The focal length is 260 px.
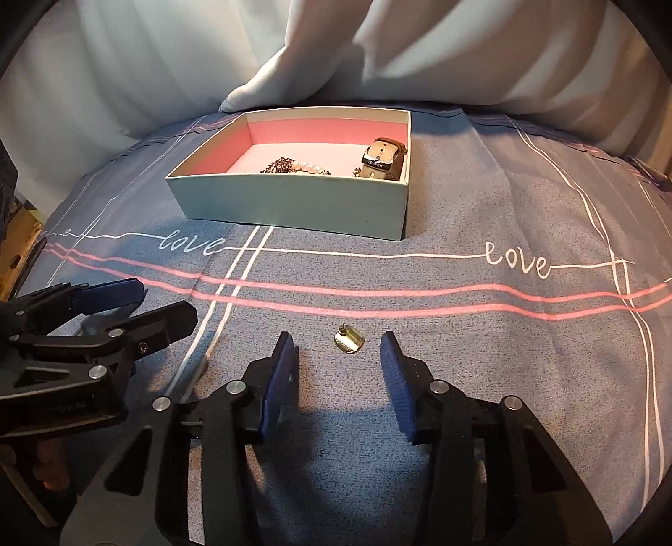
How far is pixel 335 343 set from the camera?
0.420 feet

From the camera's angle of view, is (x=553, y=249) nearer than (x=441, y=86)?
Yes

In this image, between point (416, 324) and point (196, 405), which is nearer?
point (196, 405)

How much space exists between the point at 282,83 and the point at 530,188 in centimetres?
34.0

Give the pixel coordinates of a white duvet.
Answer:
[378,50]

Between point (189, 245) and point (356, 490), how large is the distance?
0.200m

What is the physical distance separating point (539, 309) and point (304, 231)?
0.565ft

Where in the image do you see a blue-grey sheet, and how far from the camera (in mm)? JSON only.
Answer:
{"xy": [462, 294], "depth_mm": 134}

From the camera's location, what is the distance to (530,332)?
113 mm

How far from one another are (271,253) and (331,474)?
0.463 feet

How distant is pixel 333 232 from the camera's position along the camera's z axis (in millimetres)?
184

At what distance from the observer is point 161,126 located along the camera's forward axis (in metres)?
0.477

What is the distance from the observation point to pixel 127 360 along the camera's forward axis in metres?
0.070

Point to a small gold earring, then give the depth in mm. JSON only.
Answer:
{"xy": [349, 340], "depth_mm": 128}

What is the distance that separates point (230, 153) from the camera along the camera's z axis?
0.260 meters

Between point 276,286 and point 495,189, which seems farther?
point 495,189

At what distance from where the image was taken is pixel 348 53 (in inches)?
9.83

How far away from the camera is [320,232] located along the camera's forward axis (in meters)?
0.186

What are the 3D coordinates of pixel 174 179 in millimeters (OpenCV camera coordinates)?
(-135, -77, 177)

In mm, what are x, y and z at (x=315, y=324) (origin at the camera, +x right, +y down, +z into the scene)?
(-11, 28, 137)
